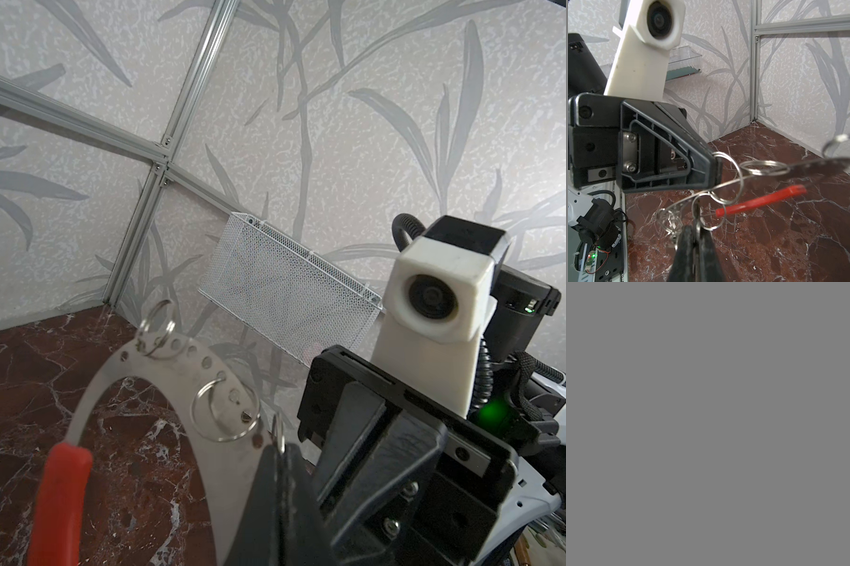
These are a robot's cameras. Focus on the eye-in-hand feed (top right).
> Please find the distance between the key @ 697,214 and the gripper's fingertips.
approx. 1.4 centimeters
